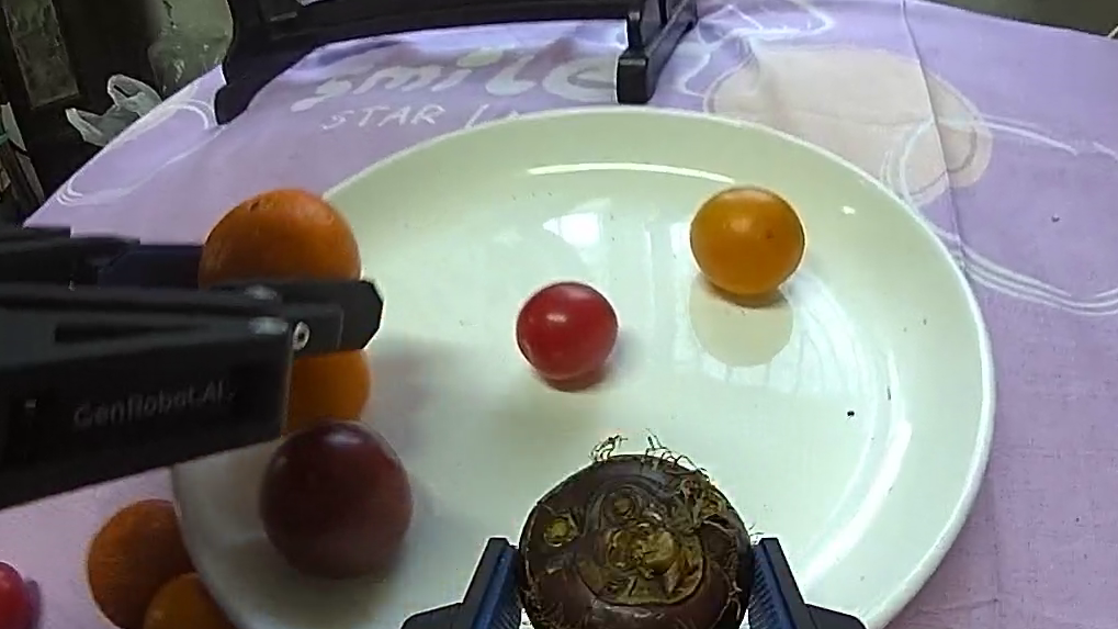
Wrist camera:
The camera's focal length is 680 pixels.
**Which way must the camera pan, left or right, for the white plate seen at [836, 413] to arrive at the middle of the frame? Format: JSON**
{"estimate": "right"}

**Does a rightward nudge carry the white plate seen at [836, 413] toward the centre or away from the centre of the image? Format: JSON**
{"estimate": "away from the centre"}

